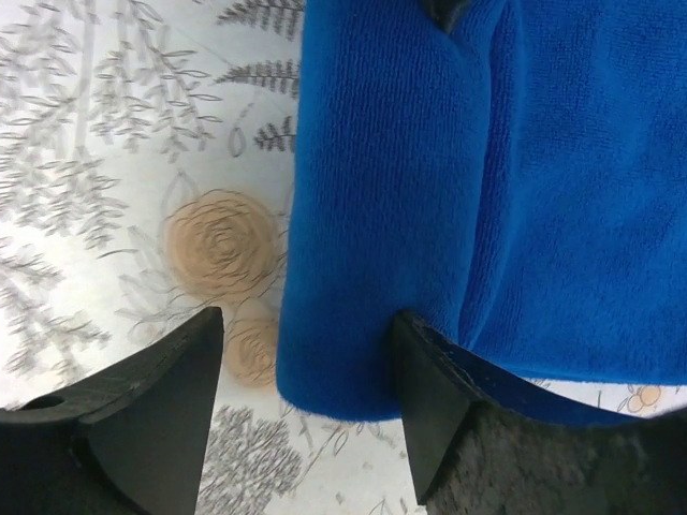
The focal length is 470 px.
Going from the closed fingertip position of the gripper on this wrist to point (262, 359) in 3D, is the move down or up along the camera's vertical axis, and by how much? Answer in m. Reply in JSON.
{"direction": "down", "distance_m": 0.019}

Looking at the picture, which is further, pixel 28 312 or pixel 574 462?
pixel 28 312

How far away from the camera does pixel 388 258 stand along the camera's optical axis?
0.14 metres

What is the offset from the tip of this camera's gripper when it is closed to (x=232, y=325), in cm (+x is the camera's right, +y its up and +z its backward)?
(-2.8, -0.5, -1.6)

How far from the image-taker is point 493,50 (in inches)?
5.71

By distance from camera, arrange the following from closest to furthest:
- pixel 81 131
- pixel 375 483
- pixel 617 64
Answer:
pixel 81 131
pixel 617 64
pixel 375 483

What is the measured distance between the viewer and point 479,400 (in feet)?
0.26

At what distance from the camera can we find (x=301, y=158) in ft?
0.44

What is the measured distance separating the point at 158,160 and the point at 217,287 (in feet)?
0.15

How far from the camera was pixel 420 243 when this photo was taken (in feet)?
0.45

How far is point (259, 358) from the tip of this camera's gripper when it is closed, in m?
0.03

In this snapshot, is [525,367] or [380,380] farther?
[525,367]

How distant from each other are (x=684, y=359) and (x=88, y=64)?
236 mm

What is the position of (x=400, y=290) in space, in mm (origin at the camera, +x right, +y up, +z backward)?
(17, -10, -138)

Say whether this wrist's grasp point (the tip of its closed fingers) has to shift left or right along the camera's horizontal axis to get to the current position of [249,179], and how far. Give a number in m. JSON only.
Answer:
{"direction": "left", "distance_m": 0.020}

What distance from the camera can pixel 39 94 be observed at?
13.7 centimetres

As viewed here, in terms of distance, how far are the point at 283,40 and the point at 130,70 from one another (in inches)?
1.96

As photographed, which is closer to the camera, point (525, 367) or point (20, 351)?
point (20, 351)

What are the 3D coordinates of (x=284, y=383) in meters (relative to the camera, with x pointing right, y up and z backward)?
(-0.019, -0.040, -0.145)

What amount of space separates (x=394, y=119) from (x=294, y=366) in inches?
3.06

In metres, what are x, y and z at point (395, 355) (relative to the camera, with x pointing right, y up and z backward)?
(0.015, -0.029, -0.140)

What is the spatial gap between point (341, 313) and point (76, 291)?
91mm

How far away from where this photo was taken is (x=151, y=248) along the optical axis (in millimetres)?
154

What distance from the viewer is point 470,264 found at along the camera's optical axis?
15.3cm

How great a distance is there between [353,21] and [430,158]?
1.63 inches

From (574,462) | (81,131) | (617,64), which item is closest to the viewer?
(574,462)

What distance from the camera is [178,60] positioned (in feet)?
0.47
